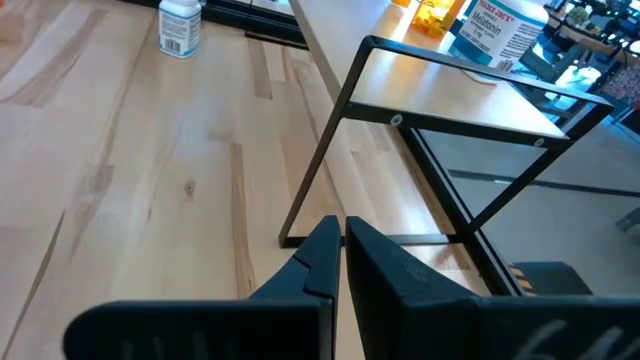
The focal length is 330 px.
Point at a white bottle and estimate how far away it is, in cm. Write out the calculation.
Position in the image: (178, 23)
Endpoints: (159, 28), (199, 28)
Span in the image = 199 - 159 = 40 px
Actual span ≈ 4.8 cm
Depth = focal length × actual span / span in the image = 330 × 4.8 / 40 = 39.6 cm
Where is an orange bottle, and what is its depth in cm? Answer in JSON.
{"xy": [434, 18], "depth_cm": 32.7}
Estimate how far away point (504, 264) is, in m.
0.317
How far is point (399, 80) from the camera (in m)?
0.219
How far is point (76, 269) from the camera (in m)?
0.209
